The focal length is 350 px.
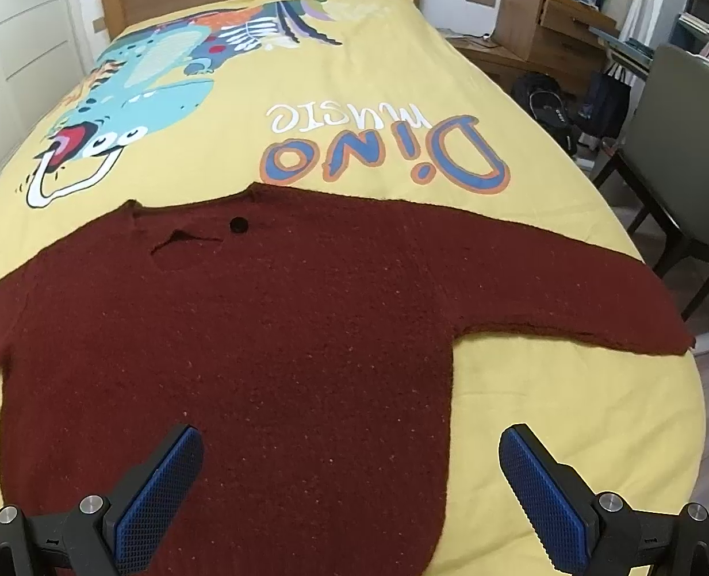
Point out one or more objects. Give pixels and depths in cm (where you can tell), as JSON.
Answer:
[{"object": "grey chair", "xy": [689, 158]}, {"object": "wooden desk", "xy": [544, 22]}, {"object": "dark button", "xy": [239, 224], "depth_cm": 37.7}]

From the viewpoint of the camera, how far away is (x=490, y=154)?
0.51m

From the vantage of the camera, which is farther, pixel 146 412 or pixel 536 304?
pixel 536 304

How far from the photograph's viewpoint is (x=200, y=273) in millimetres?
341

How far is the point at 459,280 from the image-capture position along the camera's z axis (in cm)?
34.9

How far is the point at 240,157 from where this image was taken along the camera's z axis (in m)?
0.47

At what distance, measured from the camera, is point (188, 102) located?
24.60 inches

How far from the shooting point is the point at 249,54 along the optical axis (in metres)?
0.83

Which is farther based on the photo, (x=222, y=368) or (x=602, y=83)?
(x=602, y=83)

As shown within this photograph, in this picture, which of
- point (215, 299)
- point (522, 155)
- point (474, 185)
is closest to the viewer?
point (215, 299)

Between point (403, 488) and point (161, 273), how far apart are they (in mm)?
316

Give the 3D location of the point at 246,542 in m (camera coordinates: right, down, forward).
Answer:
(-0.083, 0.190, 0.209)

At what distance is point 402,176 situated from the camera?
44.6cm

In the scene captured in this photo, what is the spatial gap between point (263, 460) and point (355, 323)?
142 mm

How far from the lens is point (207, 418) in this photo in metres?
0.26

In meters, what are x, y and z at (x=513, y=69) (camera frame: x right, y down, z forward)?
(0.741, -1.058, 1.338)

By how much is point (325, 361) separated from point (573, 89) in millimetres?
1915

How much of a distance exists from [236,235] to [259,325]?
0.12 m
